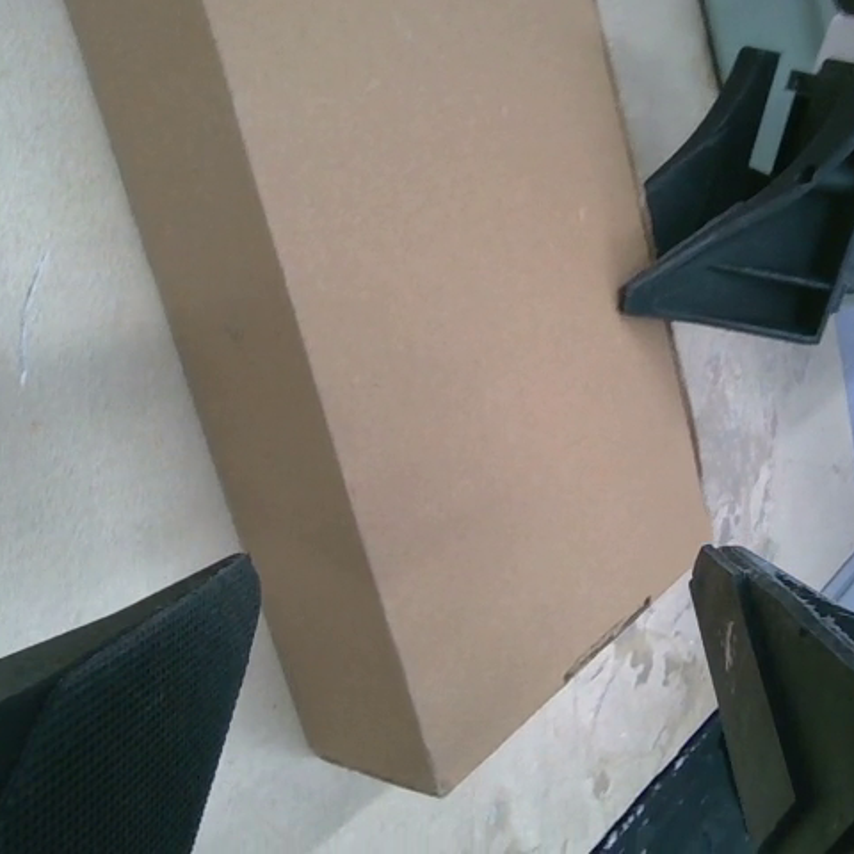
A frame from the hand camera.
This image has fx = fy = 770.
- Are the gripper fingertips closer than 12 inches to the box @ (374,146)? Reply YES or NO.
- YES
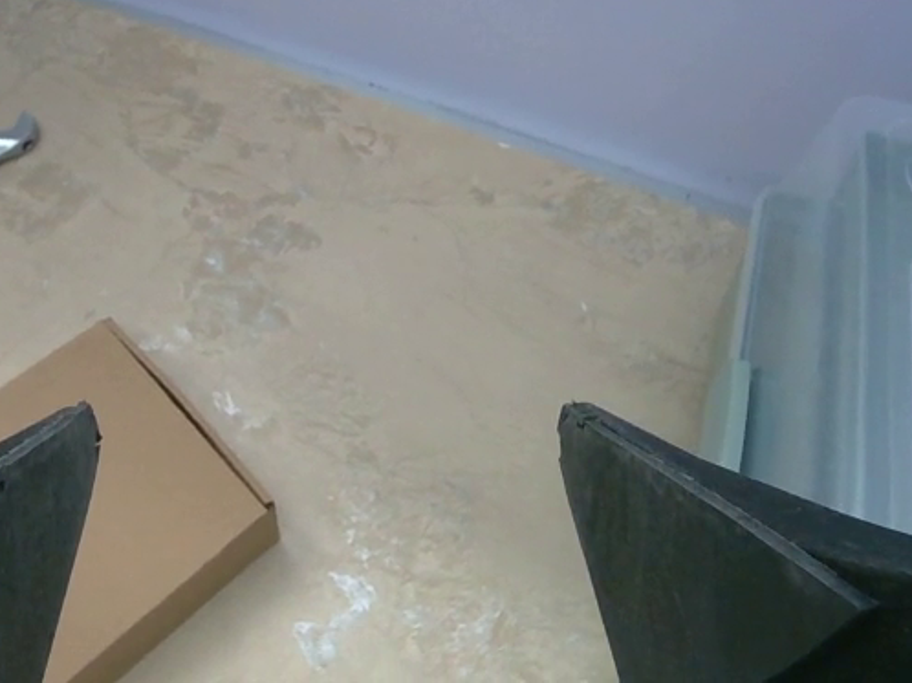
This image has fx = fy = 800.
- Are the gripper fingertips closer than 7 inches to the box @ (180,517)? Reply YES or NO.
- NO
